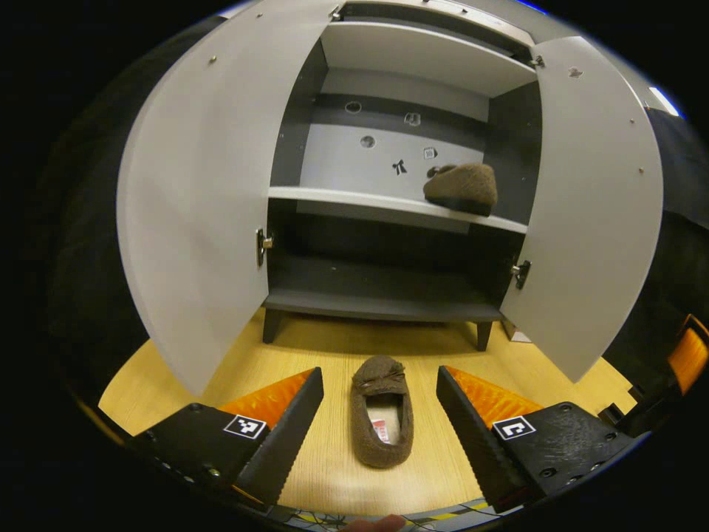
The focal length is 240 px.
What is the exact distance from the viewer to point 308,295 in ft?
1.357

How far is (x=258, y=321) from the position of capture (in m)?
0.495

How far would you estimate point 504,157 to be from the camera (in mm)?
423

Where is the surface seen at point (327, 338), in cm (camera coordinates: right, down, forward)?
(-5.9, 17.0, 46.8)

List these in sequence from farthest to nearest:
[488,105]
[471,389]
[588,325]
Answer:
[488,105], [588,325], [471,389]

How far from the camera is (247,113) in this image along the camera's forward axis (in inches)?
7.41

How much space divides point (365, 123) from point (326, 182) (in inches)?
8.35

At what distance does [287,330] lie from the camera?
0.477 meters

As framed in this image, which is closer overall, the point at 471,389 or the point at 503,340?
the point at 471,389

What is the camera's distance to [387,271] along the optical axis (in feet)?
1.870

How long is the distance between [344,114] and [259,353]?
2.170 ft

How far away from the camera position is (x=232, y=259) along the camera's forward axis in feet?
0.818

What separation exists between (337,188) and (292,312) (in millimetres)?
378

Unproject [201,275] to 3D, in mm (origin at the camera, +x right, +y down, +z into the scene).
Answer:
(-143, 9, 187)

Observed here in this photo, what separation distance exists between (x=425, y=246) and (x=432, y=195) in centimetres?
27.7

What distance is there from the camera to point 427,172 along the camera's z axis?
1.883 feet

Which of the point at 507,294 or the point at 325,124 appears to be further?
the point at 325,124

